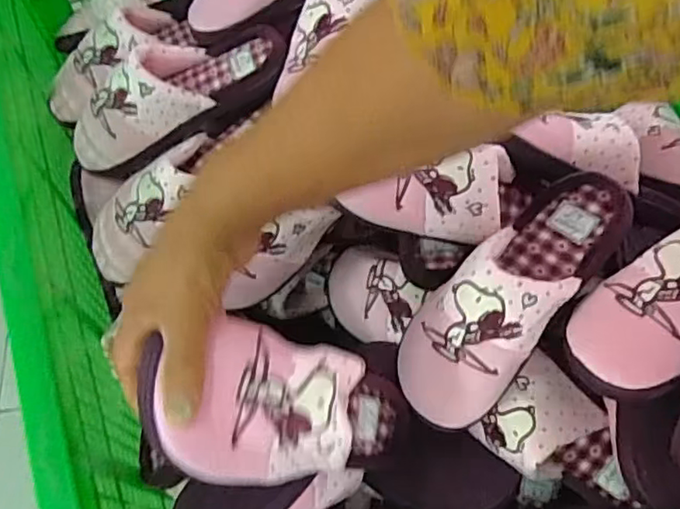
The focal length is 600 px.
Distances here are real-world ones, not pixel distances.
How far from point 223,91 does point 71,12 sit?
35.4 cm

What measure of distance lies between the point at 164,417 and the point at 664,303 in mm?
351

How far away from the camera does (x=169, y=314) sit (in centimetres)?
33.2

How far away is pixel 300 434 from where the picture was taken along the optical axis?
38.7cm

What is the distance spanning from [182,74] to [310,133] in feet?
1.26

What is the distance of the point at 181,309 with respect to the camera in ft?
1.08

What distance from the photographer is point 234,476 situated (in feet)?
1.25

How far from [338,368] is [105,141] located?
0.36m

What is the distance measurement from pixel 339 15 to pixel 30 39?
419 millimetres

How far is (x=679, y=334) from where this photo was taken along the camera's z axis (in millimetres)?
424

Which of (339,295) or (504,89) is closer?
(504,89)

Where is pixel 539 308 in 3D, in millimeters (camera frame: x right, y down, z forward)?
(149, 40, 448)

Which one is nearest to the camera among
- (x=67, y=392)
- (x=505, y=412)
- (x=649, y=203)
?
(x=67, y=392)

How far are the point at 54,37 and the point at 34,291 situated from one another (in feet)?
1.67

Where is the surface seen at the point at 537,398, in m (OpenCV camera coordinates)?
(0.163, 0.119, 0.493)

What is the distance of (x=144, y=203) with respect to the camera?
0.56m

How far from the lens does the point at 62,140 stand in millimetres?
681

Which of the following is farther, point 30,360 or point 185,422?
point 30,360

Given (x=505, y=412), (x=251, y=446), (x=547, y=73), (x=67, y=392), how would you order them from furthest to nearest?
(x=505, y=412) > (x=67, y=392) > (x=251, y=446) > (x=547, y=73)

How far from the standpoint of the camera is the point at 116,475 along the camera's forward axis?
1.532 ft

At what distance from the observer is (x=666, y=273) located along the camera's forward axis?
43.9cm

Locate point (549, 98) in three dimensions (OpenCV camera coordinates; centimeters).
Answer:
(9.4, -6.9, 26.6)

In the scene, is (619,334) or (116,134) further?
(116,134)
